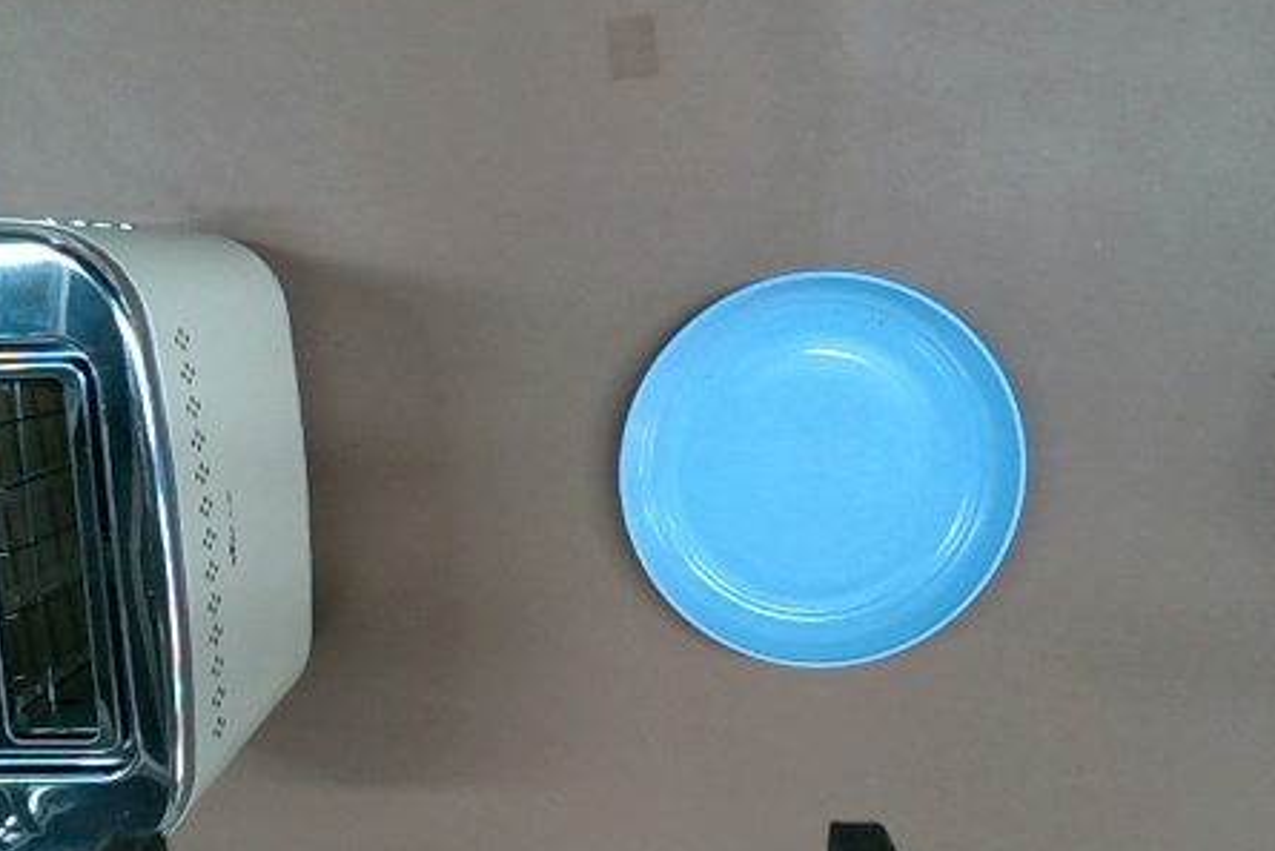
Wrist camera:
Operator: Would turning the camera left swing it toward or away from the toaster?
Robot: toward
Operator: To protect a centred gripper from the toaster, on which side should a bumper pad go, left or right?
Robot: left
